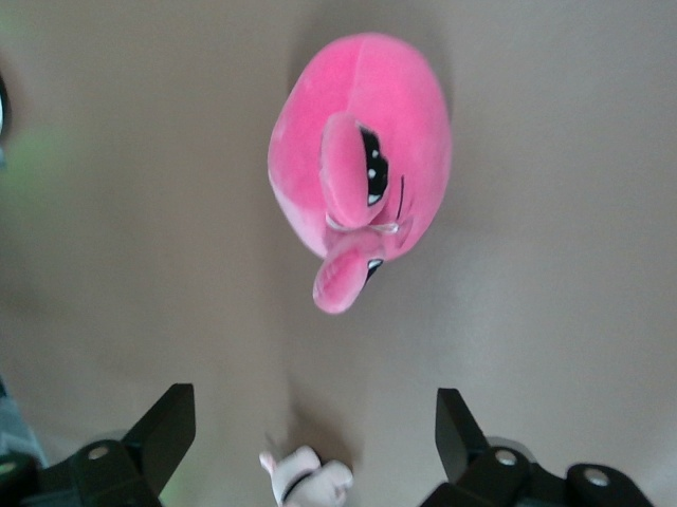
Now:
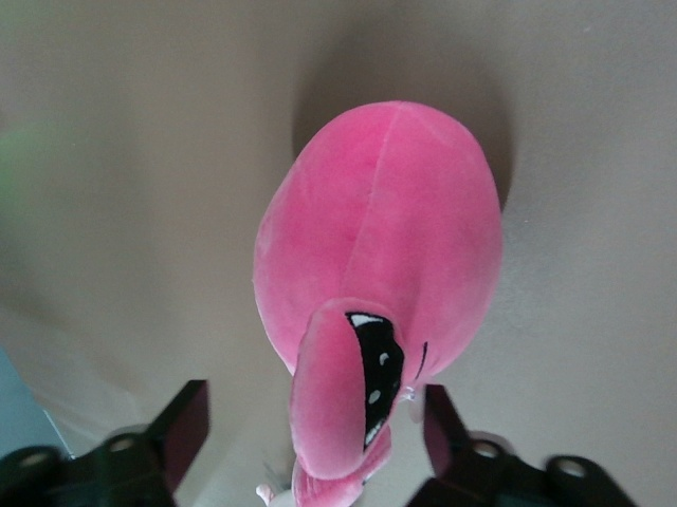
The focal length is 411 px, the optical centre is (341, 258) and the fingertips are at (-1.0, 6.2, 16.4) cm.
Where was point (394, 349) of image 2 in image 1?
[381, 154]
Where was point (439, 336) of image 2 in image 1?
[411, 174]
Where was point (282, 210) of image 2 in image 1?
[293, 102]
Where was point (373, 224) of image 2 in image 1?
[359, 92]
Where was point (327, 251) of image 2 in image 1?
[330, 111]
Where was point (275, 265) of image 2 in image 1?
[291, 138]
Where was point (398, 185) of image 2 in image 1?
[373, 70]
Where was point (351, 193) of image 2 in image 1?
[342, 78]
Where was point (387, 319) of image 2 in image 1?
[377, 139]
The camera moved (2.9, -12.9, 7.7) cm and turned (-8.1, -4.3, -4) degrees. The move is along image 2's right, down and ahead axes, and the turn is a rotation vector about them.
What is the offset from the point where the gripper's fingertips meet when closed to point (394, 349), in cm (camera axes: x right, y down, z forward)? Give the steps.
Same point in image 1: (381, 154)
Lens distortion: small
Without the rotation = (381, 154) rotated by (8.1, 4.3, 4) degrees = (425, 92)
Disparity in y = 92 - 349 = -257 px
Pixels from centre = 92 - 258 = -166 px
Depth = (focal length * move down - pixels from centre * move ahead) / disparity = (411 * (-12.9) - (-166) * 7.7) / (-257) = (-5301.9 - (-1278.2)) / (-257) = -4023.7 / (-257) = 15.7 cm
Right of the camera = (x - centre x) * depth / focal length = (394 - 341) * 15.7 / 411 = 2.0 cm
Down from the camera = (y - centre y) * depth / focal length = (349 - 258) * 15.7 / 411 = 3.5 cm
From the fingertips = (right, down, depth) - fingertips = (2.0, 3.5, 15.7) - (-1.0, 6.2, 16.4) = (3.0, -2.7, -0.7) cm
Is that point where the fingertips would close? no
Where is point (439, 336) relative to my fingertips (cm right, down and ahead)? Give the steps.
Same point in image 1: (411, 174)
Lens distortion: small
Without the rotation = (411, 174) rotated by (8.1, 4.3, 4) degrees = (455, 116)
Disparity in y = 116 - 336 = -220 px
Pixels from centre = 116 - 258 = -142 px
Depth = (focal length * move down - pixels from centre * move ahead) / disparity = (411 * (-12.9) - (-142) * 7.7) / (-220) = (-5301.9 - (-1093.4)) / (-220) = -4208.5 / (-220) = 19.1 cm
Right of the camera = (x - centre x) * depth / focal length = (439 - 341) * 19.1 / 411 = 4.6 cm
Down from the camera = (y - centre y) * depth / focal length = (336 - 258) * 19.1 / 411 = 3.6 cm
From the fingertips = (right, down, depth) - fingertips = (4.6, 3.6, 19.1) - (-1.0, 6.2, 16.4) = (5.6, -2.6, 2.7) cm
Is that point where the fingertips would close? no
